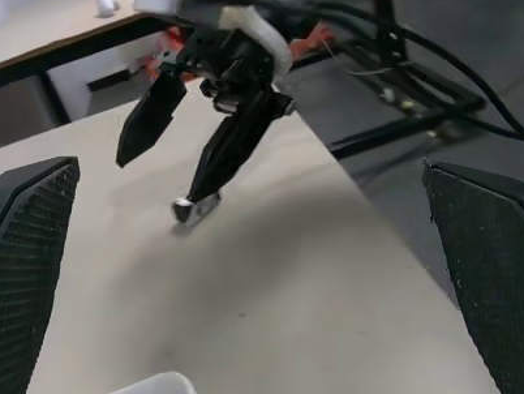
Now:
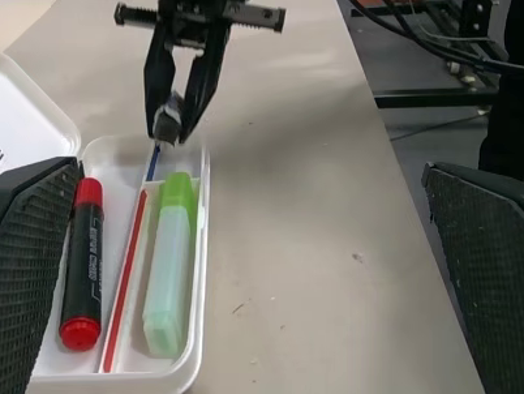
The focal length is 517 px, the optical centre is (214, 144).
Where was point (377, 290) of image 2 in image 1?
out of view
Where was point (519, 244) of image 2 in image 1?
on the gripper
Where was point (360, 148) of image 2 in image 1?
[387, 309]
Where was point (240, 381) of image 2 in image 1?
out of view
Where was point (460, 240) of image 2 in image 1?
on the gripper
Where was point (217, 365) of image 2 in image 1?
out of view
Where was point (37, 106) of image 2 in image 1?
out of view
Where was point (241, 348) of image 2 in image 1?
out of view
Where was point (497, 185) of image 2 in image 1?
on the gripper
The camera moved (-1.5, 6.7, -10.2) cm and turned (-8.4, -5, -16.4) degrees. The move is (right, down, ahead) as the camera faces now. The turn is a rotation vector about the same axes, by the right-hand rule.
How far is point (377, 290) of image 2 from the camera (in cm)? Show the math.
In image 1: out of view, so can't triangulate
Estimated depth ≈ 25.1 cm
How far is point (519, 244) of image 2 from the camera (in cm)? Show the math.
In image 1: it moves with the camera, so can't triangulate
Estimated depth ≈ 7.1 cm
